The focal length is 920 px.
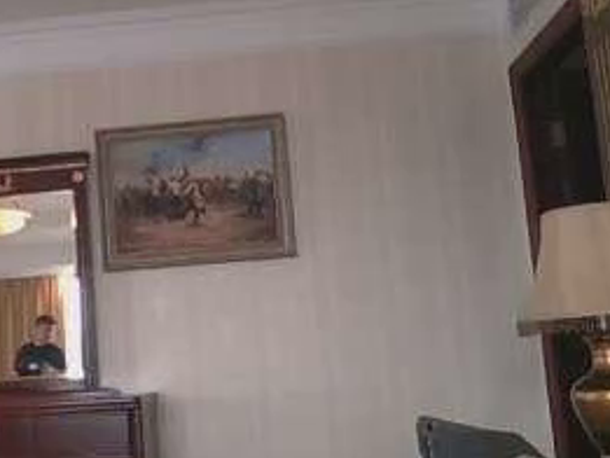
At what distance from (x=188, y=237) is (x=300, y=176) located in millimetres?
518

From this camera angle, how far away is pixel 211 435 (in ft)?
11.80

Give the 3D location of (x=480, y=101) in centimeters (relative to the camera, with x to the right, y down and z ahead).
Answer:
(69.2, -51.5, 385.2)

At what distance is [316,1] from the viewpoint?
3.85 meters

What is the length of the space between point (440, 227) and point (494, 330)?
0.45 m

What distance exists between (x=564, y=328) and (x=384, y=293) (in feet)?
4.21

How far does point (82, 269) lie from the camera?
3633 millimetres

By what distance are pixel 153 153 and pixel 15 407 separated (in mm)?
1192

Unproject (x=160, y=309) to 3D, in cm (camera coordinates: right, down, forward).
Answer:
(-58.7, 32.6, 366.1)

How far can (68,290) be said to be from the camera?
3.62 metres

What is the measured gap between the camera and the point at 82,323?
3.59 meters

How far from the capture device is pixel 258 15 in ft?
12.64

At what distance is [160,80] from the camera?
3.79m

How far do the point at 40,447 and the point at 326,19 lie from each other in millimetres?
2062

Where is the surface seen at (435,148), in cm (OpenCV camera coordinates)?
(51.2, -32.5, 381.3)

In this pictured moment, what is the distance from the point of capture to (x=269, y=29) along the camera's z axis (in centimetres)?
384.8

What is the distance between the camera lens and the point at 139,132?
147.63 inches

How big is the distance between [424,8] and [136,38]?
119.8 centimetres
